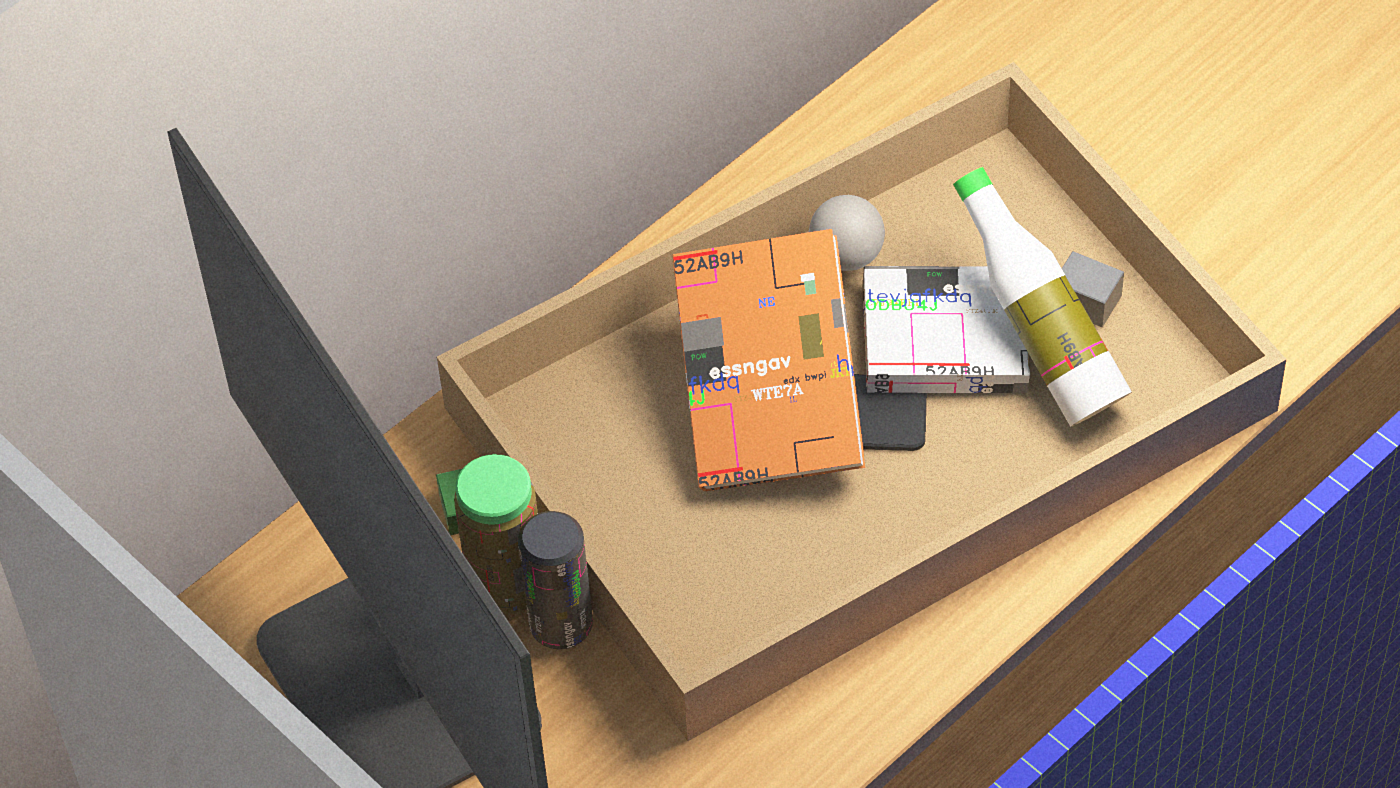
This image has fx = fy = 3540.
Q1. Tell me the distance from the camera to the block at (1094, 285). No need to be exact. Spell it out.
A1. Three hundred nine centimetres

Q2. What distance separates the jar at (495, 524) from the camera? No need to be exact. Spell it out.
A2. Two hundred eighty-five centimetres

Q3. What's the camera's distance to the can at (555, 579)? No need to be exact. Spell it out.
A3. Two hundred eighty-five centimetres

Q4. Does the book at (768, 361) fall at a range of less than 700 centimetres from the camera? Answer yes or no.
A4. Yes

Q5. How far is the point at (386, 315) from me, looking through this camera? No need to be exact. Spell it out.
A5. Three hundred fifty-nine centimetres

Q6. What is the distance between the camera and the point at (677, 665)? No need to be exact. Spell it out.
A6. Two hundred eighty-four centimetres

